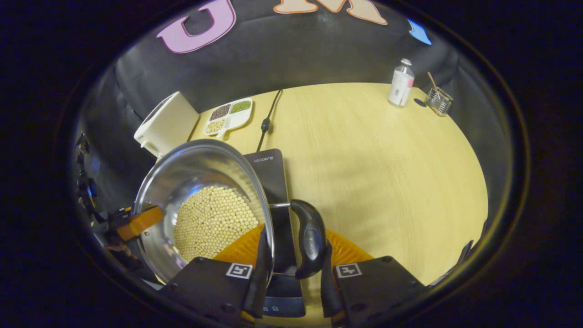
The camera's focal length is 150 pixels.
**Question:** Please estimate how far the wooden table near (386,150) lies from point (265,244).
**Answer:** 29.8 centimetres

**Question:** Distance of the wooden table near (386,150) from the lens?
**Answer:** 26.3 centimetres

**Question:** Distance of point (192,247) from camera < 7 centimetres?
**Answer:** nope

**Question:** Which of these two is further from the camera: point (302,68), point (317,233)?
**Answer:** point (302,68)

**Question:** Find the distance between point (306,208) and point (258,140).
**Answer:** 24.3 centimetres

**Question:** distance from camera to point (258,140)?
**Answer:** 31.9 centimetres

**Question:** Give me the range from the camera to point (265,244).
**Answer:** 9.8 centimetres

